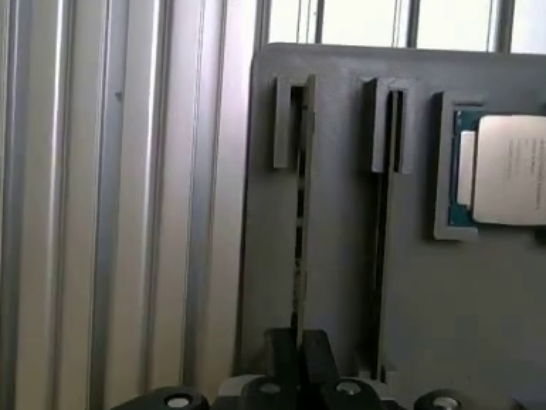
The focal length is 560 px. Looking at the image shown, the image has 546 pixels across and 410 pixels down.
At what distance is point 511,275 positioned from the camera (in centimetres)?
23.4

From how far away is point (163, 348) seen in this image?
239 mm

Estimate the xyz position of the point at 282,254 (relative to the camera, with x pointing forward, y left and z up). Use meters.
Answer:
(0.232, -0.004, -0.020)

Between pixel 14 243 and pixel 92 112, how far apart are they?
0.065 m

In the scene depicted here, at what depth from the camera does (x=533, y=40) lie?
0.762ft

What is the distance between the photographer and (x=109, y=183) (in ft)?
0.766

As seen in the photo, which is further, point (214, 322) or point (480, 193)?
point (214, 322)

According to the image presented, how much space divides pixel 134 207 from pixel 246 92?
0.220ft

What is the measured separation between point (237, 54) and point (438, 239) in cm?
10.9

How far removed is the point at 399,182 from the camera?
0.747 feet

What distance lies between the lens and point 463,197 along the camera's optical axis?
0.716 feet

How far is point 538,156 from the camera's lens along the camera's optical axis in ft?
0.708

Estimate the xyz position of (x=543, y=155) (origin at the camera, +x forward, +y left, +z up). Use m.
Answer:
(0.216, -0.103, 0.019)

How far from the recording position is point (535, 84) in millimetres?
227

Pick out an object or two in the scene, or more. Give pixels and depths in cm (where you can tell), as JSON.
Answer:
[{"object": "grey holder", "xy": [478, 322], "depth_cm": 23.6}, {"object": "ram", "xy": [297, 223]}, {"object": "processor chip", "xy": [524, 169], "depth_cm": 21.6}]

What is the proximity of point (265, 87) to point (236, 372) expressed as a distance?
0.121m

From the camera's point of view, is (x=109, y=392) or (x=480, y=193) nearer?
(x=480, y=193)
